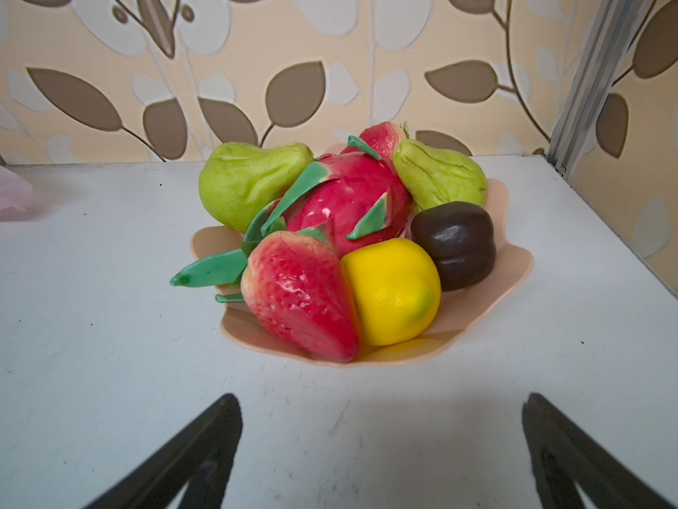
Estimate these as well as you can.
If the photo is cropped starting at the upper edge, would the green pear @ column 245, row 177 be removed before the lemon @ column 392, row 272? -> yes
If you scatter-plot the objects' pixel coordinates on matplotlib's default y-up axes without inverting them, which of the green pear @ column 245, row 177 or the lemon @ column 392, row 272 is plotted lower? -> the green pear
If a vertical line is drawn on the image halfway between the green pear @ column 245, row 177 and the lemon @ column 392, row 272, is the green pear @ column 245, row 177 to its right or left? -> left
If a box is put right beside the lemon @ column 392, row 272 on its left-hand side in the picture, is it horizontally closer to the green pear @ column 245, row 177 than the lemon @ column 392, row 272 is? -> yes
